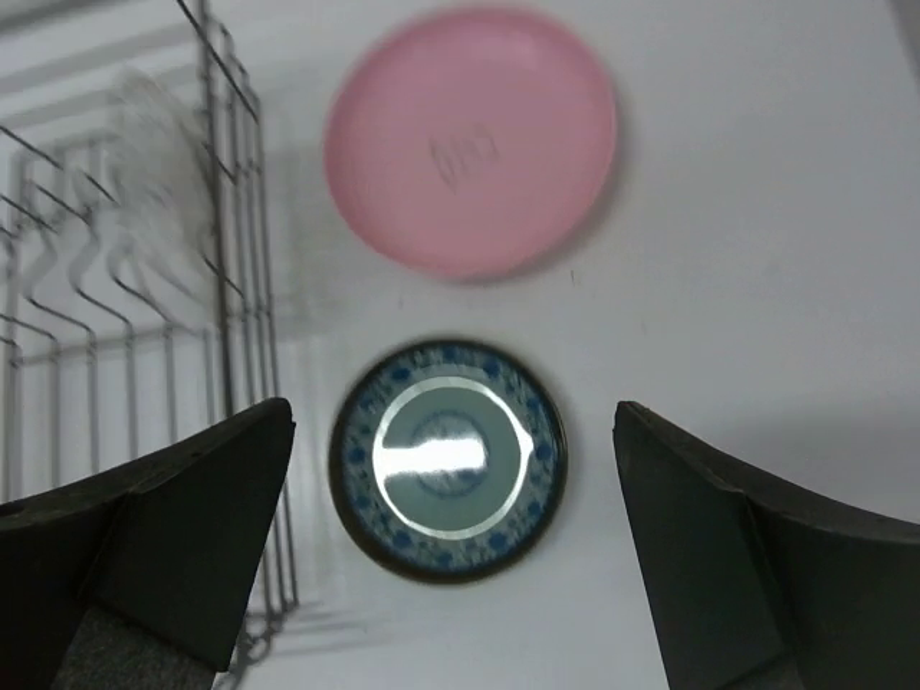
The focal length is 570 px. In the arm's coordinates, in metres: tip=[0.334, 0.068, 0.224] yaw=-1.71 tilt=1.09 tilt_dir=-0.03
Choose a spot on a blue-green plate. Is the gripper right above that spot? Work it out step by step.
Blue-green plate: at (447, 462)
Where the gripper would land: (536, 440)
Offset right in the image ≈ -0.057 m
Offset up in the image ≈ -0.013 m
Image right, in the arm's axes = (cos(yaw), sin(yaw)) = (cos(-1.71), sin(-1.71)) = (-0.139, -0.990)
Image up, in the arm's axes = (-sin(yaw), cos(yaw)) = (0.990, -0.139)
Move = offset right × image right + offset up × image up = -0.057 × (-0.139, -0.990) + (-0.013) × (0.990, -0.139) = (-0.005, 0.058) m
Goal = tip + move = (0.334, 0.068) + (-0.005, 0.058) = (0.329, 0.126) m
Distance to move = √((-0.005)² + 0.058²) = 0.058 m
Lined up (within 0.02 m)? 0.058 ≥ 0.02, so no
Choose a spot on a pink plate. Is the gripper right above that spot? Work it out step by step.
Pink plate: at (472, 141)
Where the gripper would land: (536, 440)
Offset right in the image ≈ -0.040 m
Offset up in the image ≈ 0.206 m
Image right, in the arm's axes = (cos(yaw), sin(yaw)) = (cos(-1.71), sin(-1.71)) = (-0.139, -0.990)
Image up, in the arm's axes = (-sin(yaw), cos(yaw)) = (0.990, -0.139)
Move = offset right × image right + offset up × image up = -0.040 × (-0.139, -0.990) + 0.206 × (0.990, -0.139) = (0.209, 0.011) m
Goal = tip + move = (0.334, 0.068) + (0.209, 0.011) = (0.543, 0.079) m
Distance to move = √(0.209² + 0.011²) = 0.209 m
Lined up (within 0.02 m)? 0.209 ≥ 0.02, so no
